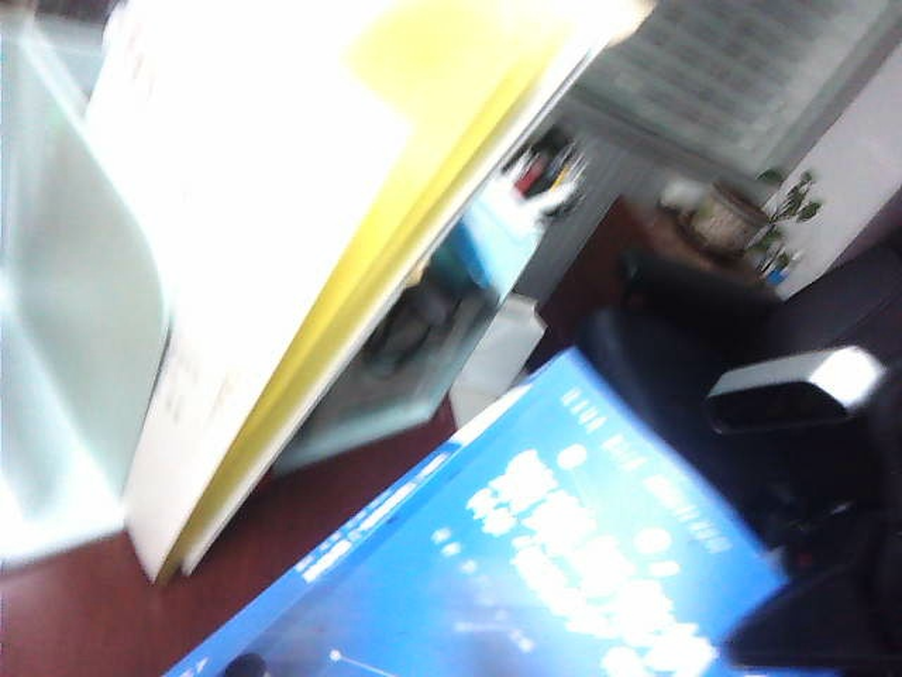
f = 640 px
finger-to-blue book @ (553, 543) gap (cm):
17.0
